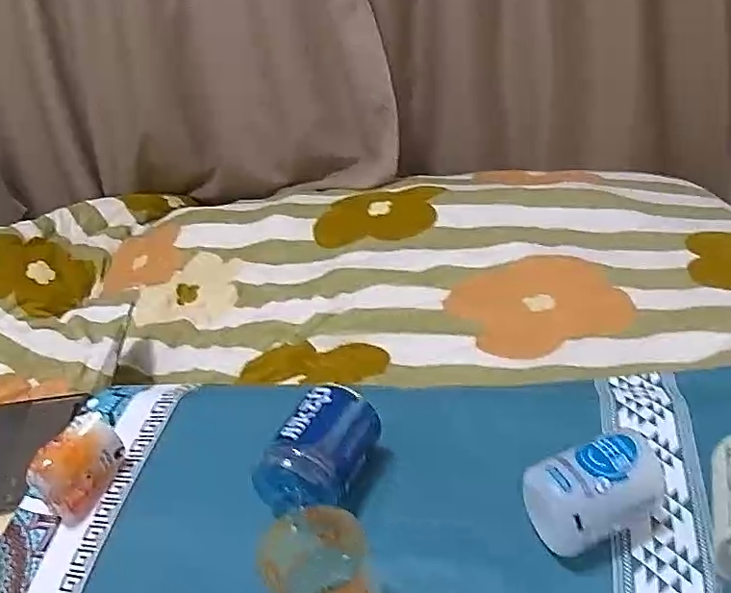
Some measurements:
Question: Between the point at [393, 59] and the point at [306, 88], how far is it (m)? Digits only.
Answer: 0.22

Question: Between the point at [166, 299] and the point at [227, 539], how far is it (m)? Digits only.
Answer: 0.84

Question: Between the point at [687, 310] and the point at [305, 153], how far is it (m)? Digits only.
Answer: 1.02

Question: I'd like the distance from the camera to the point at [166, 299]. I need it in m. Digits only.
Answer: 1.17

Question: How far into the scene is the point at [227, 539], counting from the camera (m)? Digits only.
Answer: 0.40

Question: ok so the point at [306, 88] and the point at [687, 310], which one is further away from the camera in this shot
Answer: point at [306, 88]

